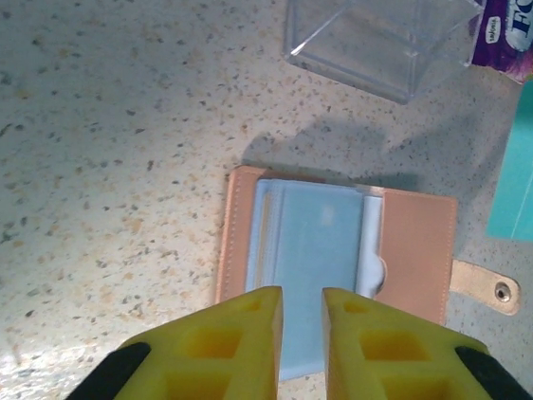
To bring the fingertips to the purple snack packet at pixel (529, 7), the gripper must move 19.0 centimeters to the right, 5.7 centimeters up and 27.4 centimeters forward.
